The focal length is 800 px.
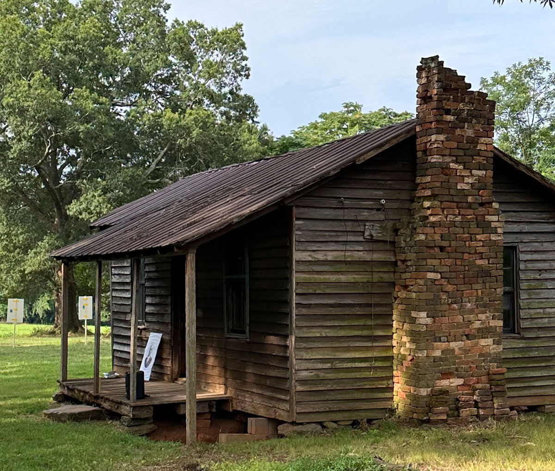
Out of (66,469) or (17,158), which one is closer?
(66,469)

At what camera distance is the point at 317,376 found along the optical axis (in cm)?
1157

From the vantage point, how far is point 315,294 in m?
11.6

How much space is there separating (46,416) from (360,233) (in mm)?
6189

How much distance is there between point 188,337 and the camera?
1074 cm

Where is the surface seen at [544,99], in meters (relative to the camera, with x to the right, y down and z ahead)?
(10.94, -5.59, 32.72)

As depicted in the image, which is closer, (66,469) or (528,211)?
(66,469)

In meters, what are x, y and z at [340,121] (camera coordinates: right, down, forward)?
(3.50, -6.32, 44.25)

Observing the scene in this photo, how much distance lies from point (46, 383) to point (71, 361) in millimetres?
5348

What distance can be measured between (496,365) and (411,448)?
2686mm

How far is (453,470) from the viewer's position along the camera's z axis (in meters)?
8.99

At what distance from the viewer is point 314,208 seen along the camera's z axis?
1170 centimetres

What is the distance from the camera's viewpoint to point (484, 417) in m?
11.8

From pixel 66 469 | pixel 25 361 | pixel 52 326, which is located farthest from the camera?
pixel 52 326

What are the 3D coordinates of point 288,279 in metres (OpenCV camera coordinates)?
(0.16, 0.64, 11.60)

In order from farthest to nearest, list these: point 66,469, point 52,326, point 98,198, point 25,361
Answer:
point 52,326 → point 98,198 → point 25,361 → point 66,469

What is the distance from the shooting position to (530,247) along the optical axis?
13375mm

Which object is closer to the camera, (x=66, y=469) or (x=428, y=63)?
(x=66, y=469)

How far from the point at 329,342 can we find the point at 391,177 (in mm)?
2688

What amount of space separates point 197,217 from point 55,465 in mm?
4151

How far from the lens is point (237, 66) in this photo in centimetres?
3884

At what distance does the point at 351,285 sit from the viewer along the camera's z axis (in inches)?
469

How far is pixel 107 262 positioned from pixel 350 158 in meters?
27.5
